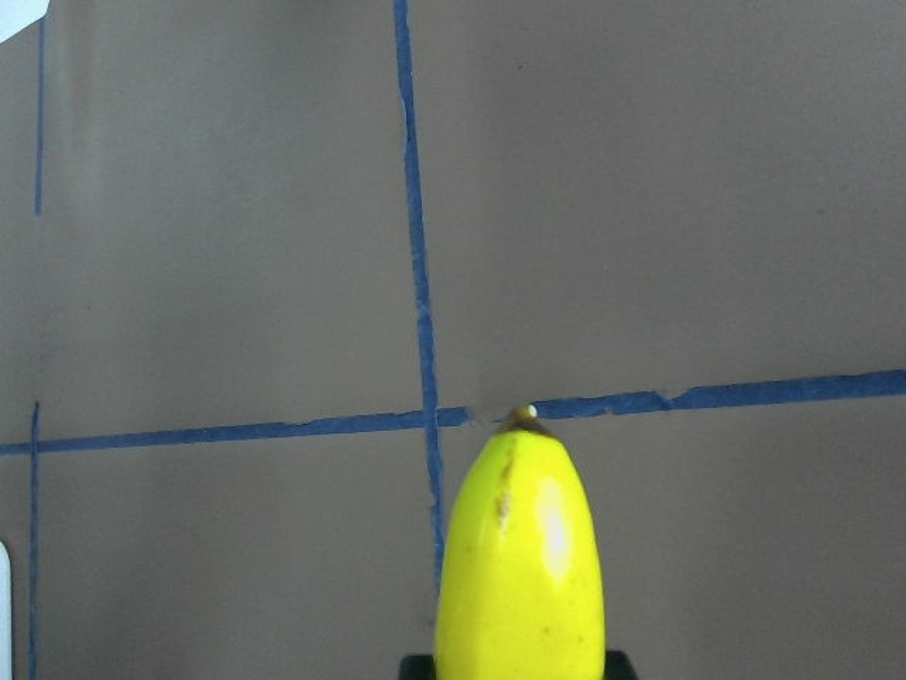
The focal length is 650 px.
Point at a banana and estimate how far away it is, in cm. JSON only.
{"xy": [520, 605], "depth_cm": 13.1}
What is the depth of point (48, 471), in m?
0.55
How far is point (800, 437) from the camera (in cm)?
27.7
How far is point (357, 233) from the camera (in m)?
0.40
